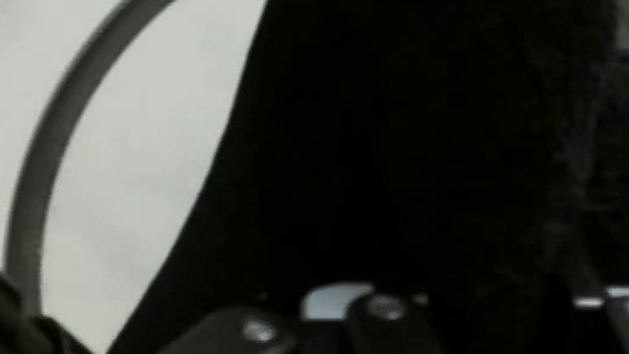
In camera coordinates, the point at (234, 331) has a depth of 4.6 inches.
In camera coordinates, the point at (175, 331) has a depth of 5.9 inches.
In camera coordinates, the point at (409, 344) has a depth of 4.6 inches.
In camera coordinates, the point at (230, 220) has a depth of 5.7 inches.
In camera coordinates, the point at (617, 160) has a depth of 6.2 inches.
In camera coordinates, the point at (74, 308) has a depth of 12.8 inches.
